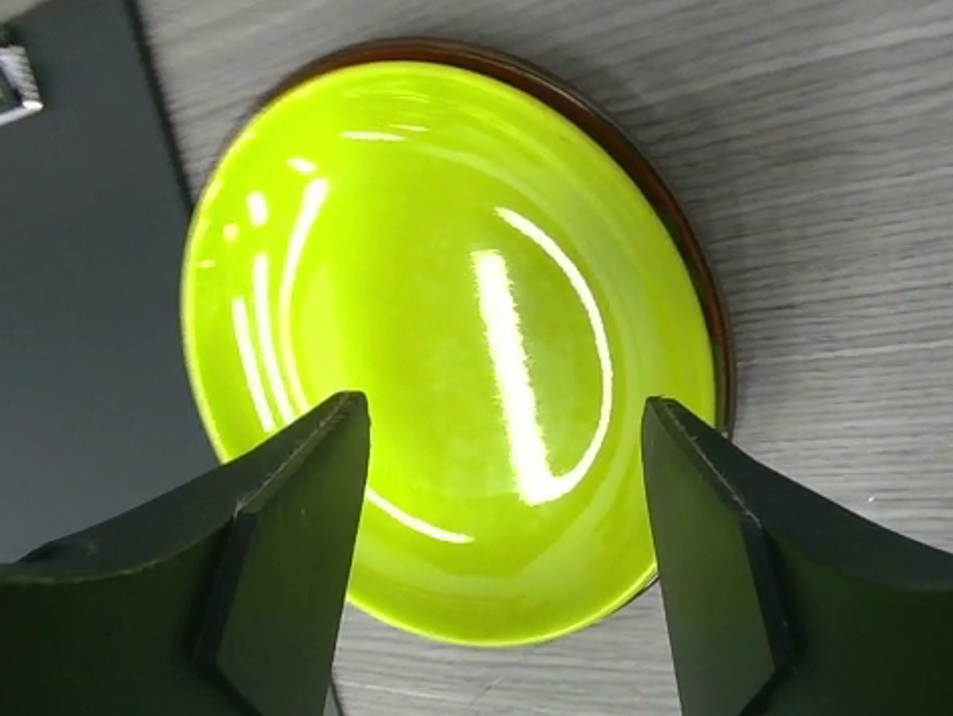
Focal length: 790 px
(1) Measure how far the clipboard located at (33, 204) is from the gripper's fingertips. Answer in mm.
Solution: 219 mm.
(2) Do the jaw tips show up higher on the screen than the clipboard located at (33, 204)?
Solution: No.
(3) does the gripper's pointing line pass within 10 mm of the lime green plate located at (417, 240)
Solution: No.
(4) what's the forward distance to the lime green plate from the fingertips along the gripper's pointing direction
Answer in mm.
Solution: Roughly 60 mm.
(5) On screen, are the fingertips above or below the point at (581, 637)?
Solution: Above.
